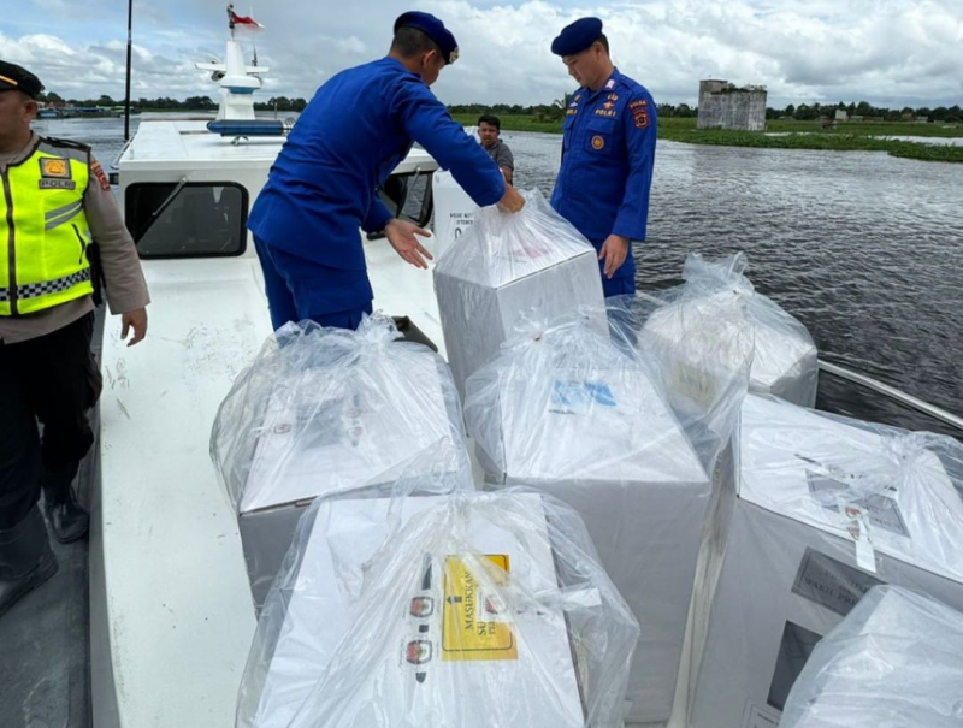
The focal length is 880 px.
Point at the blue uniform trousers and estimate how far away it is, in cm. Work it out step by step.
Pixel: (312, 290)
Edges: (261, 268), (370, 311)
Span in pixels = √((370 − 261)² + (311 − 268)²) = 117 px
Real span ≈ 37.8 cm
Depth = focal length × real span ÷ span in pixels = 880 × 37.8 ÷ 117 = 284.3 cm
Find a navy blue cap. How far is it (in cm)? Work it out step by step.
Pixel: (431, 33)
Edges: (403, 13), (458, 52)
Span in pixels = √((458 − 403)² + (52 − 13)²) = 67 px
Real span ≈ 21.6 cm
Depth = focal length × real span ÷ span in pixels = 880 × 21.6 ÷ 67 = 283.7 cm
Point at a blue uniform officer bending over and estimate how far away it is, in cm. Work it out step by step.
Pixel: (352, 176)
Edges: (272, 323), (448, 31)
Span in pixels = √((448 − 272)² + (323 − 31)²) = 341 px
Real span ≈ 107.8 cm
Depth = focal length × real span ÷ span in pixels = 880 × 107.8 ÷ 341 = 278.2 cm
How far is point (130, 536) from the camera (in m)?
2.729
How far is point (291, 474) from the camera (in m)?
1.996
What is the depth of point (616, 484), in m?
1.965
